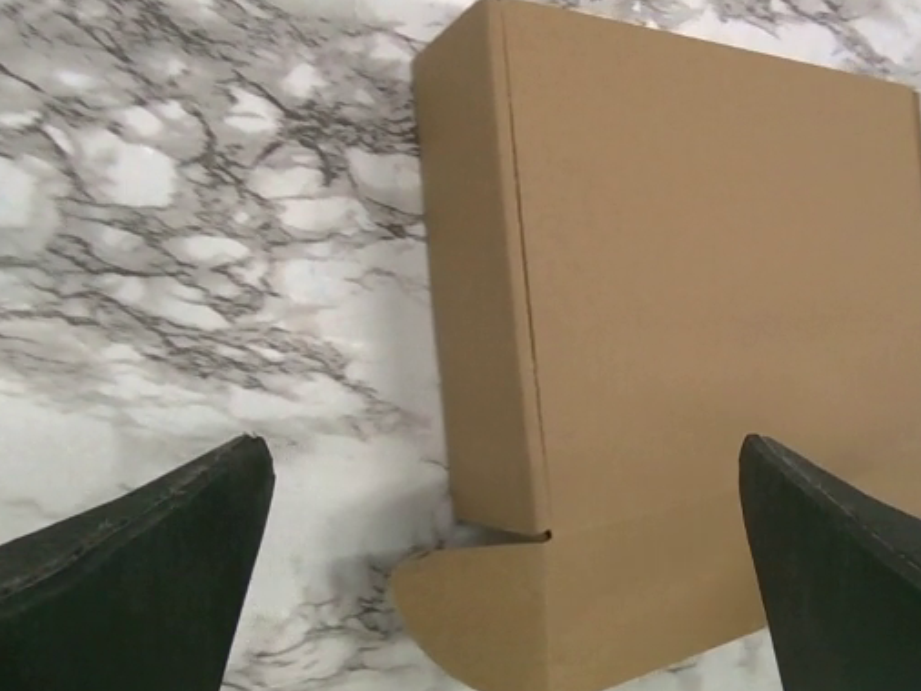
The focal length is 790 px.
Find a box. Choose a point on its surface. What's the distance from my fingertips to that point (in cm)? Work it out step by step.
Where the fingertips would meet: at (502, 452), depth ≈ 14.9 cm
Box: at (679, 244), depth ≈ 30.1 cm
Ahead = object depth - fingertip depth = 30.1 - 14.9 = 15.2 cm
Right of the fingertips ≈ 6.0 cm
Down from the fingertips ≈ -6.0 cm
Total distance = √(ahead² + right² + down²) = √(15.2² + 6.0² + (-6.0)²) = 17.4 cm
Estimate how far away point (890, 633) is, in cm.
8.7
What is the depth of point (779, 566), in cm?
12.6
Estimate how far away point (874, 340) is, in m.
0.37
